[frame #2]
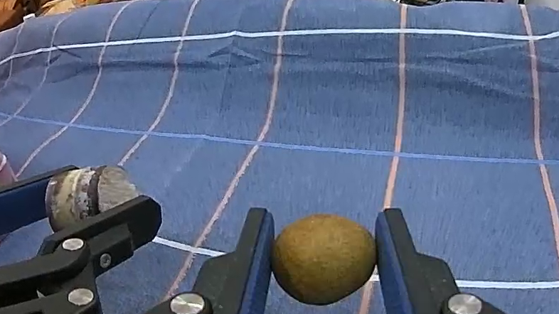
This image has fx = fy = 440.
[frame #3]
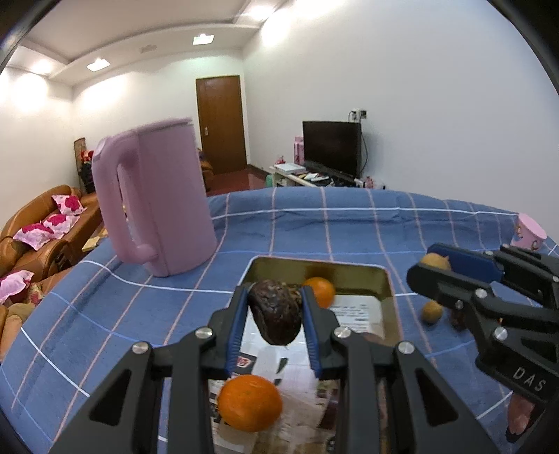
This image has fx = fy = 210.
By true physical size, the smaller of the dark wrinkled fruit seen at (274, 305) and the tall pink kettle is the dark wrinkled fruit.
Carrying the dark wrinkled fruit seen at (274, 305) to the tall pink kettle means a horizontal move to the left in the frame.
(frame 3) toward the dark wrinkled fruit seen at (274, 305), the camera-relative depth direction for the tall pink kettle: closer
